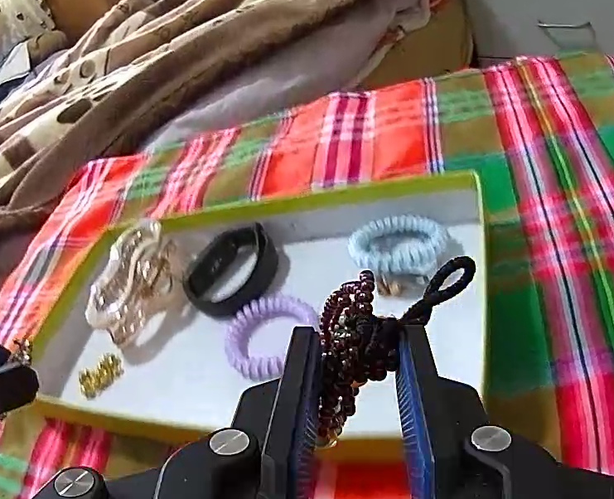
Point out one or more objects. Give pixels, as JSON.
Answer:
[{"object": "dark red beaded bracelet", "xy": [350, 356]}]

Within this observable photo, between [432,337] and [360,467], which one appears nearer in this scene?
[360,467]

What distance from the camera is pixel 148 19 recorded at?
1252mm

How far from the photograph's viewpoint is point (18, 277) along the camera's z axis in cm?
44.0

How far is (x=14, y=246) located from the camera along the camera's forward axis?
570 mm

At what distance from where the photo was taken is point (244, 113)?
0.660m

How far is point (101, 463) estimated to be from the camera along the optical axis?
0.836 feet

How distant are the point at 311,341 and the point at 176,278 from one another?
0.749 ft

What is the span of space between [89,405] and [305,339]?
0.232 m

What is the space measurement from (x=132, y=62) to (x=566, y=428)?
43.37 inches

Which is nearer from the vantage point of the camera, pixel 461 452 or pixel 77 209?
pixel 461 452

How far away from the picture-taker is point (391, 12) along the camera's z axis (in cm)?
77.5

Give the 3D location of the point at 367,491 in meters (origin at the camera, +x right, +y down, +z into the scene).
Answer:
(0.023, 0.102, 0.196)

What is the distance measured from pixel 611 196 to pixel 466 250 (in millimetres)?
91

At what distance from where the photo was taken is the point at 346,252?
30.2 cm

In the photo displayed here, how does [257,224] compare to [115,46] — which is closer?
[257,224]

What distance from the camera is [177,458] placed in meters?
0.078

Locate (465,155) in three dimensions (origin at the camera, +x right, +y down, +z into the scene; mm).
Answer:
(106, -63, 328)
